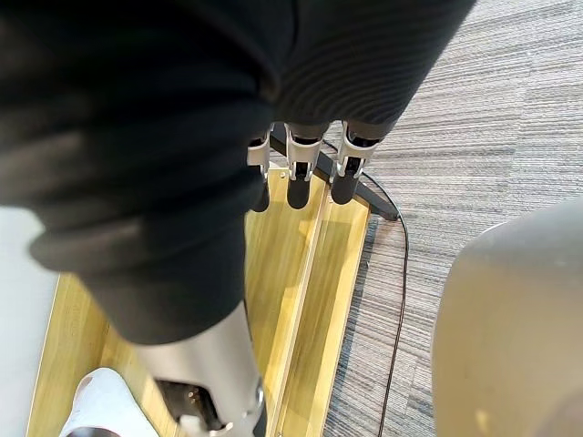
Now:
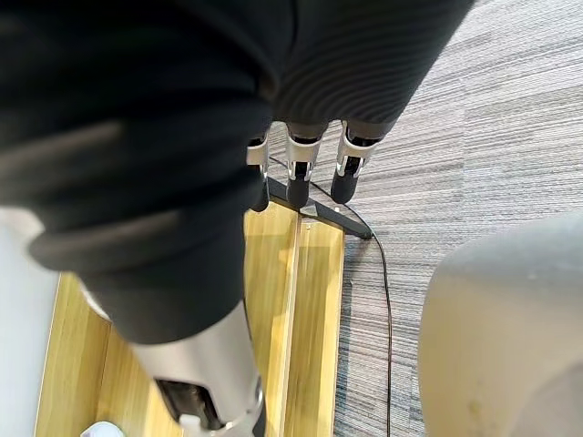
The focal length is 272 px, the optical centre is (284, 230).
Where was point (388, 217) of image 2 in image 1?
[419, 199]
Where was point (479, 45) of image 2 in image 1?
[556, 16]
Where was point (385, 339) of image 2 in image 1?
[394, 325]
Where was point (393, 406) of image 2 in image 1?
[392, 391]
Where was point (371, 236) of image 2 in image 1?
[397, 218]
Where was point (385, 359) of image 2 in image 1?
[391, 345]
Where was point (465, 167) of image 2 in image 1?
[516, 155]
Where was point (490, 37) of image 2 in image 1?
[570, 8]
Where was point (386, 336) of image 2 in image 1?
[396, 322]
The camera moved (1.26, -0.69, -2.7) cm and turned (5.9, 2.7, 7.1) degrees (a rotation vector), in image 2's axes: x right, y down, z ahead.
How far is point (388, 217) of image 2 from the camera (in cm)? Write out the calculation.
Same point in image 1: (419, 199)
Lens distortion: small
With the camera's turn undone = (419, 199) rotated by (-5.9, -2.7, -7.1) degrees = (399, 212)
Parallax in x = 399 − 388 = 11 px
Pixels from centre = 399 − 284 = 115 px
Depth = (focal length × move right − pixels from centre × move ahead) / parallax = (272 × 1.26 − 115 × (-2.7)) / 11 = (342.72 − (-310.5)) / 11 = 653.22 / 11 = 59.4 cm
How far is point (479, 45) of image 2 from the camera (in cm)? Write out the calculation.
Same point in image 1: (556, 16)
Lens distortion: too large to triangulate
Depth ≈ 53.2 cm
